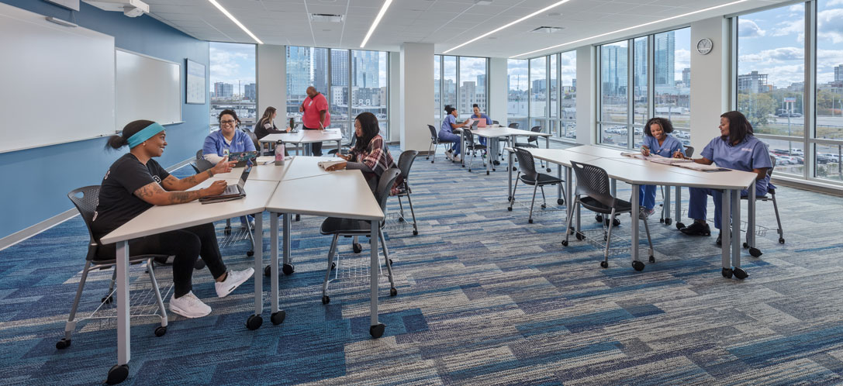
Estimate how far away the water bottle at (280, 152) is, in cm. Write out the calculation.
Edges: (280, 140), (279, 165)
True size ≈ 22.4 cm
Apparent size = √((280 − 279)² + (165 − 140)²) = 25 px
Focal length ≈ 470 px
Depth = focal length × true size ÷ apparent size = 470 × 22.4 ÷ 25 = 421.1 cm
